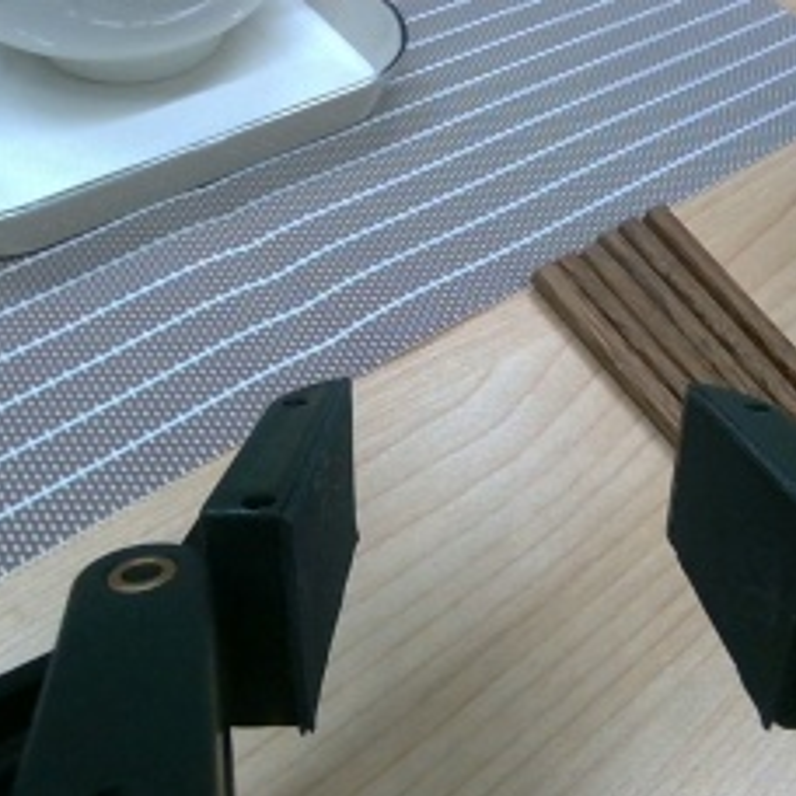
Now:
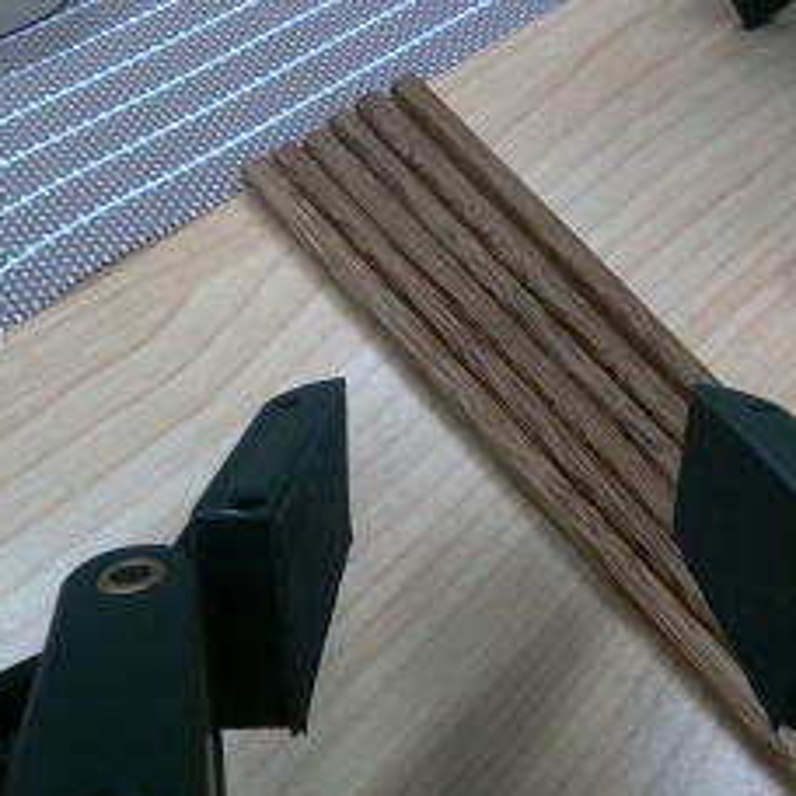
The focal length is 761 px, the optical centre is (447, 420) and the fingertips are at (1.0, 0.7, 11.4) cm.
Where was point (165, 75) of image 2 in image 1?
[460, 181]
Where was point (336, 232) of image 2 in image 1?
[615, 330]
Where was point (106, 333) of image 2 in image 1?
[433, 390]
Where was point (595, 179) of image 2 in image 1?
out of view
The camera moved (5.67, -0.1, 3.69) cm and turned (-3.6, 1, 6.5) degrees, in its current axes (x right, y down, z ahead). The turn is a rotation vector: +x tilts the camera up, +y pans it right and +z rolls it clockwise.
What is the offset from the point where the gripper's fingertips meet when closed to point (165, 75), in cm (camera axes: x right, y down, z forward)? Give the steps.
In image 1: (460, 181)
Lens distortion: small
With the camera's turn undone = (460, 181) rotated by (3.6, -1, -6.5) degrees = (416, 128)
Parallax in x = 416 - 165 = 251 px
Pixels from centre = 416 - 447 = -31 px
Depth = (focal length × move right - pixels from centre × move ahead) / parallax = (761 × 5.67 - (-31) × 3.69) / 251 = (4314.87 - (-114.39)) / 251 = 4429.26 / 251 = 17.6 cm
Right of the camera = (x - centre x) × depth / focal length = (165 - 447) × 17.6 / 761 = -6.5 cm
Down from the camera = (y - centre y) × depth / focal length = (75 - 420) × 17.6 / 761 = -8.0 cm
Offset = (right, down, depth) - fingertips = (-6.5, -8.0, 17.6) - (1.0, 0.7, 11.4) = (-7.5, -8.7, 6.2) cm
Between the fingers? no
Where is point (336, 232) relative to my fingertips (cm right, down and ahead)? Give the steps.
In image 1: (615, 330)
Lens distortion: small
With the camera's turn undone = (615, 330) rotated by (3.6, -1, -6.5) degrees = (589, 264)
Parallax in x = 589 - 336 = 253 px
Pixels from centre = 589 - 447 = 142 px
Depth = (focal length × move right - pixels from centre × move ahead) / parallax = (761 × 5.67 - 142 × 3.69) / 253 = (4314.87 - 523.98) / 253 = 3790.89 / 253 = 15.0 cm
Right of the camera = (x - centre x) × depth / focal length = (336 - 447) × 15.0 / 761 = -2.2 cm
Down from the camera = (y - centre y) × depth / focal length = (232 - 420) × 15.0 / 761 = -3.7 cm
Offset = (right, down, depth) - fingertips = (-2.2, -3.7, 15.0) - (1.0, 0.7, 11.4) = (-3.2, -4.4, 3.6) cm
Between the fingers? no
